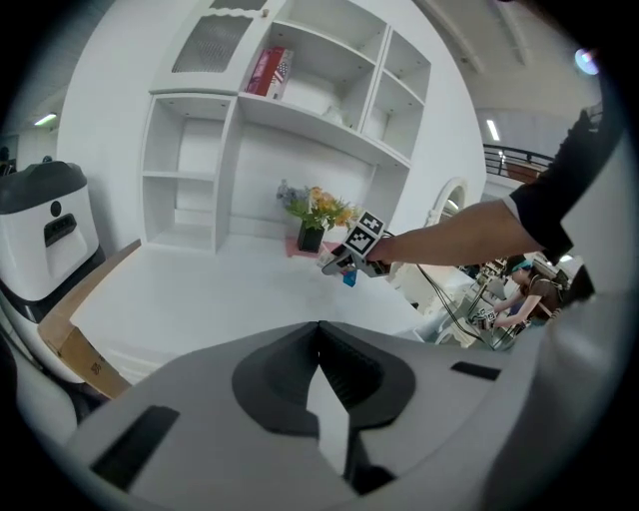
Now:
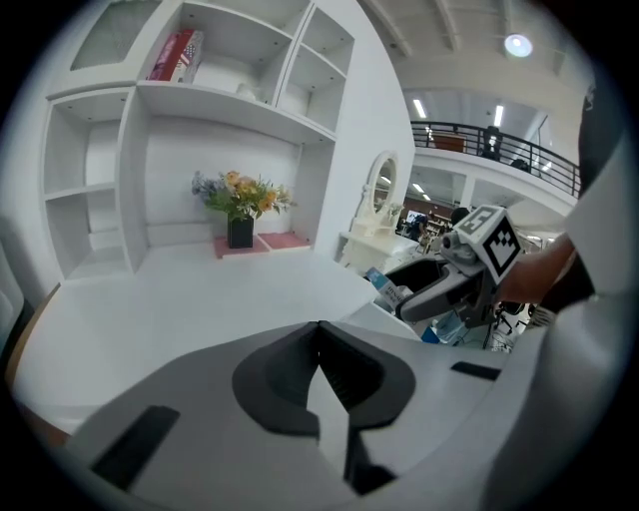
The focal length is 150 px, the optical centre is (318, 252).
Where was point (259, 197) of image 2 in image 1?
[335, 212]
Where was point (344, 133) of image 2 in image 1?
[419, 160]
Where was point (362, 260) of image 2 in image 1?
[414, 286]
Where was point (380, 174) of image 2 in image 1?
[448, 199]
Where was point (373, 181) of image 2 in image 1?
[440, 206]
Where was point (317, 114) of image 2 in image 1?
[394, 138]
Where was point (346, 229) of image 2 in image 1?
hidden
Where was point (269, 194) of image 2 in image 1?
[345, 212]
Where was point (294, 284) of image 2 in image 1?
[350, 295]
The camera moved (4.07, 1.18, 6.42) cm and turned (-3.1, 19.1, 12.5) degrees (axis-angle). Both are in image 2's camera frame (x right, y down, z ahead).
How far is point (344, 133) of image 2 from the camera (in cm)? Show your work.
In image 1: (419, 160)
Lens distortion: too large to triangulate
Depth ≈ 86.0 cm
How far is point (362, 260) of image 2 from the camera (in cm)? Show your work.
In image 1: (414, 286)
Lens distortion: too large to triangulate
Depth ≈ 115.7 cm
